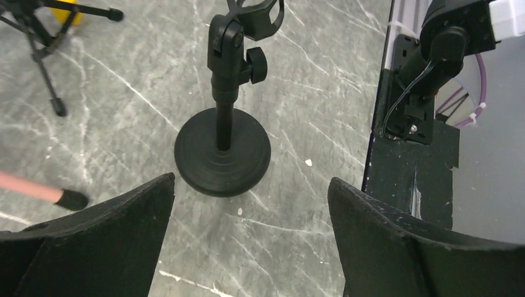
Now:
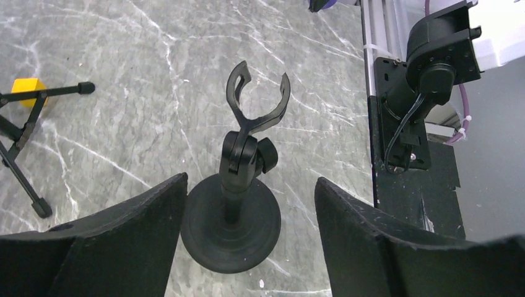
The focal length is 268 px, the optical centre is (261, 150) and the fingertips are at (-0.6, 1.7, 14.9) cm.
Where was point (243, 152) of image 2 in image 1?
[226, 31]
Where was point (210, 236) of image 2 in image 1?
[200, 157]
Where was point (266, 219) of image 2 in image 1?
[255, 154]
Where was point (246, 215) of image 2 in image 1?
[237, 145]
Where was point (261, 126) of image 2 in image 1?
[249, 17]
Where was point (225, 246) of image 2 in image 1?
[212, 168]
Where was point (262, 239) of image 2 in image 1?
[247, 170]
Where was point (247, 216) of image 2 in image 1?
[238, 147]
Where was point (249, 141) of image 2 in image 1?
[233, 23]
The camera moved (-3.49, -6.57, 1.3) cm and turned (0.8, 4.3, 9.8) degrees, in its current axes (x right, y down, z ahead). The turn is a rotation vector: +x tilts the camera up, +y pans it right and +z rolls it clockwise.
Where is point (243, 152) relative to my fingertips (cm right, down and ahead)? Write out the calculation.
In image 1: (226, 31)
Lens distortion: small
With the camera's turn undone = (226, 31) rotated by (-0.8, -4.3, -9.8) degrees = (186, 43)
Shift in y = 43 - 152 = -109 px
Pixels from centre = 43 - 150 = -107 px
Depth = (focal length * move down - pixels from centre * move ahead) / shift = (268 * (-6.57) - (-107) * 1.3) / (-109) = (-1760.76 - (-139.1)) / (-109) = -1621.66 / (-109) = 14.9 cm
Right of the camera = (x - centre x) * depth / focal length = (243 - 261) * 14.9 / 268 = -1.0 cm
Down from the camera = (y - centre y) * depth / focal length = (152 - 150) * 14.9 / 268 = 0.1 cm
Offset = (right, down, depth) - fingertips = (-1.0, 0.1, 14.9) - (-0.6, 1.7, 14.9) = (-0.4, -1.6, 0.0) cm
Between the fingers? maybe
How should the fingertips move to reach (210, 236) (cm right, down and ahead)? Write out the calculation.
In image 1: (200, 157)
Lens distortion: small
With the camera's turn undone = (200, 157) rotated by (-0.8, -4.3, -9.8) degrees = (181, 173)
Shift in y = 173 - 236 = -63 px
Pixels from centre = 173 - 150 = 23 px
Depth = (focal length * move down - pixels from centre * move ahead) / shift = (268 * (-6.57) - 23 * 1.3) / (-63) = (-1760.76 - 29.9) / (-63) = -1790.66 / (-63) = 28.4 cm
Right of the camera = (x - centre x) * depth / focal length = (210 - 261) * 28.4 / 268 = -5.4 cm
Down from the camera = (y - centre y) * depth / focal length = (236 - 150) * 28.4 / 268 = 9.1 cm
Offset = (right, down, depth) - fingertips = (-5.4, 9.1, 28.4) - (-0.6, 1.7, 14.9) = (-4.8, 7.4, 13.5) cm
Between the fingers? no
